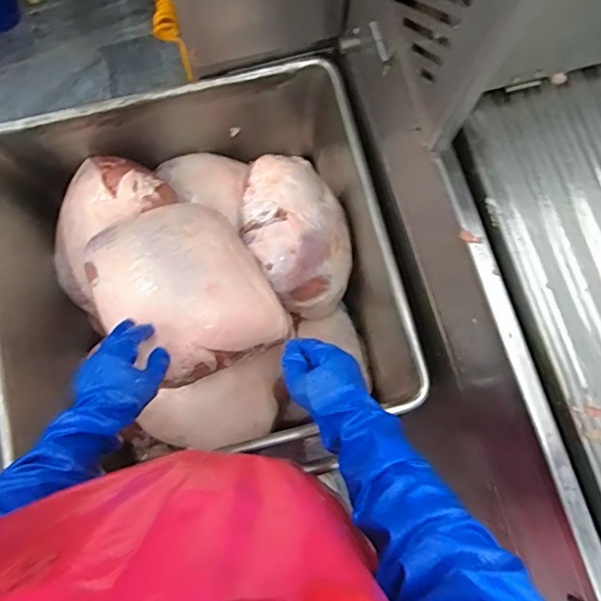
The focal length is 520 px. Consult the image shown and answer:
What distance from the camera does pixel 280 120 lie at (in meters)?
1.105

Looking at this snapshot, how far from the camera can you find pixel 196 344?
0.786 meters

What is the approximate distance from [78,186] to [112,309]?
360 millimetres

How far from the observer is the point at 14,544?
0.997 ft

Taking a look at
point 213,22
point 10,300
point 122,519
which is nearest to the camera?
point 122,519

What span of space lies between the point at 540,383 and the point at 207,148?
0.870 metres

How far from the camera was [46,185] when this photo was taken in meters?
1.062

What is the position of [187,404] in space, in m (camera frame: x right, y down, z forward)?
(-0.210, 0.192, 0.958)

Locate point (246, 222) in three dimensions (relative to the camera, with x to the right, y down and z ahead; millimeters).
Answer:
(-98, -142, 939)

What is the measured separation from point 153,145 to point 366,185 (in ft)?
1.604

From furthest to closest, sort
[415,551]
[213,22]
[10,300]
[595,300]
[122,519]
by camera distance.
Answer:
[10,300] > [213,22] > [595,300] > [415,551] > [122,519]

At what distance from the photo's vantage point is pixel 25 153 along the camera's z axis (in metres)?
0.992

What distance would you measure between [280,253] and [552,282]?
1.463 feet

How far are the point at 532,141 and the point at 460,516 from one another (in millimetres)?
444

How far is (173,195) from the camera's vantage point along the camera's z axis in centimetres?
98.8

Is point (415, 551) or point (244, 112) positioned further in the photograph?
point (244, 112)

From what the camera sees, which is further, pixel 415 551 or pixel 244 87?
pixel 244 87

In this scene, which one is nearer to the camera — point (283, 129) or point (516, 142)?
point (516, 142)

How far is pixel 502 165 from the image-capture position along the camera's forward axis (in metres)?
0.621

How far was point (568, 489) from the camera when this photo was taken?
1.801ft

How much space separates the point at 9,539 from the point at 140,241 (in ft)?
1.921

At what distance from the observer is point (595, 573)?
535 mm

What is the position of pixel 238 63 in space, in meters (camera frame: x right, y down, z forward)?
(-0.107, -0.412, 0.897)
